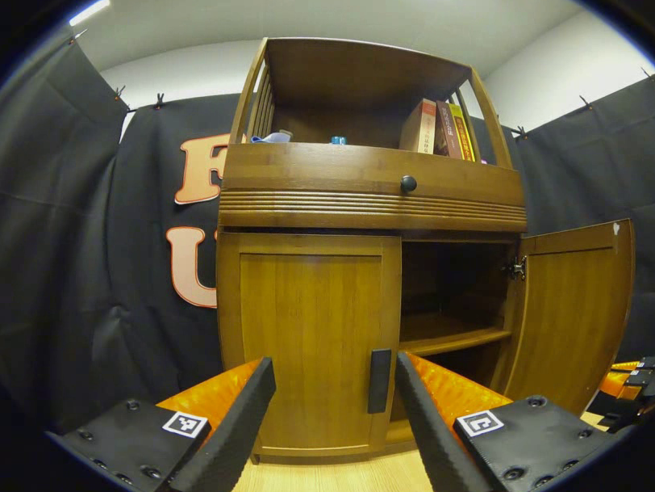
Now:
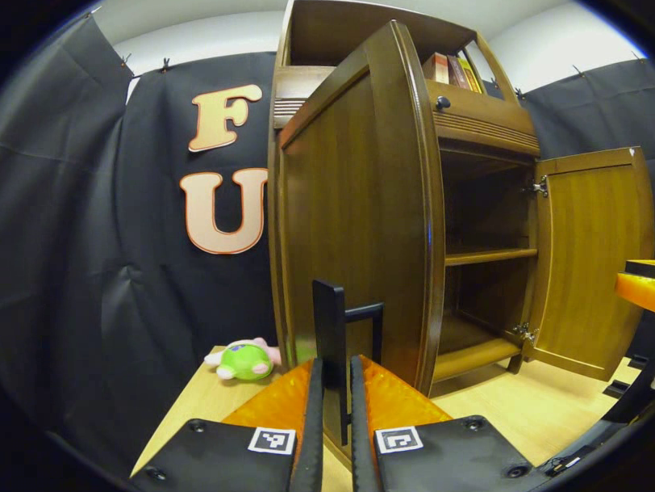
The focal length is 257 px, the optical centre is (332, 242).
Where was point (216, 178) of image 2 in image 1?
[199, 234]
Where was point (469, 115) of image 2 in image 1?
[440, 194]
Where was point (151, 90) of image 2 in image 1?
[143, 129]
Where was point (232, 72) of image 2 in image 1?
[222, 115]
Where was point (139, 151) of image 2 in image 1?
[129, 196]
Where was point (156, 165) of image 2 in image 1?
[146, 211]
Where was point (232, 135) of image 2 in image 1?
[216, 189]
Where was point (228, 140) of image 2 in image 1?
[211, 195]
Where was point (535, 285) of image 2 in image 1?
[501, 369]
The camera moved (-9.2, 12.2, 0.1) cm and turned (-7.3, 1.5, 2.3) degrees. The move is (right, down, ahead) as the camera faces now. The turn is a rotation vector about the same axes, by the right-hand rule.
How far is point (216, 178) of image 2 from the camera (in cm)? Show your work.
In image 1: (199, 234)
Lens distortion: too large to triangulate
Depth ≈ 79.3 cm
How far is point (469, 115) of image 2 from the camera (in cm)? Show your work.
In image 1: (440, 194)
Lens distortion: too large to triangulate
Depth ≈ 38.1 cm
